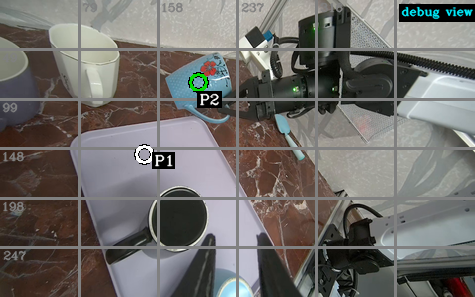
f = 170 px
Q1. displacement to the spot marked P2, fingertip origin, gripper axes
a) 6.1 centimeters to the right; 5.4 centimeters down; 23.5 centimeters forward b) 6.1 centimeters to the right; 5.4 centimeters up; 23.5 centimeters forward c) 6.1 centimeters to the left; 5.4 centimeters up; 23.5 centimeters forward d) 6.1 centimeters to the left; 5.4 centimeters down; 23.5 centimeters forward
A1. c)

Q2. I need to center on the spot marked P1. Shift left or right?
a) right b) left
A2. b)

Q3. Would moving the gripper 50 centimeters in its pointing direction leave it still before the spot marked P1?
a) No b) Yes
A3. a)

